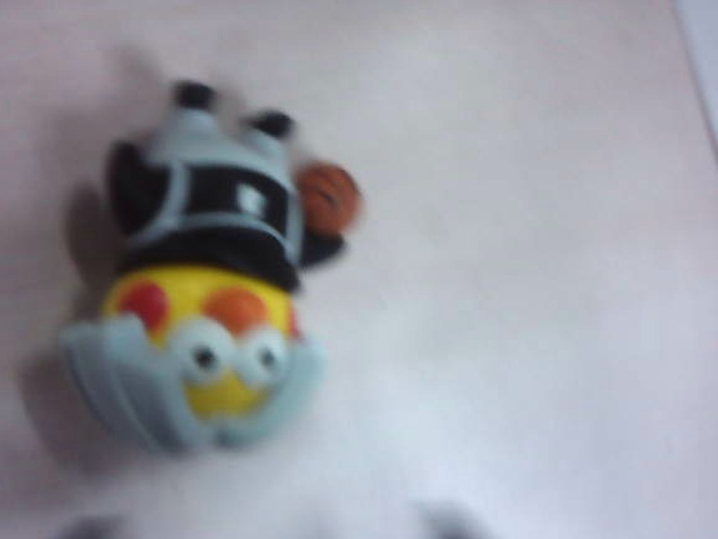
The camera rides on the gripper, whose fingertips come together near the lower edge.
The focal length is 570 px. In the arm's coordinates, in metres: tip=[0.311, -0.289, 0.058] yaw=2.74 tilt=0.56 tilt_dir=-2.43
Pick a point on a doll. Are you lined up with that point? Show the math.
Doll: pixel (212, 314)
Where the gripper would land: (250, 477)
Gap right in the picture ≈ -0.011 m
Gap up in the picture ≈ 0.037 m
Picture right, in the arm's axes = (cos(yaw), sin(yaw)) = (cos(2.74), sin(2.74)) = (-0.920, 0.391)
Picture up, in the arm's axes = (-sin(yaw), cos(yaw)) = (-0.391, -0.920)
Move = gap right × picture right + gap up × picture up = -0.011 × (-0.920, 0.391) + 0.037 × (-0.391, -0.920) = (-0.004, -0.038) m
New position = tip + move = (0.311, -0.289) + (-0.004, -0.038) = (0.307, -0.327) m
Length of the move = √((-0.004)² + (-0.038)²) = 0.038 m
Lined up (within 0.02 m)? 0.038 ≥ 0.02, so no
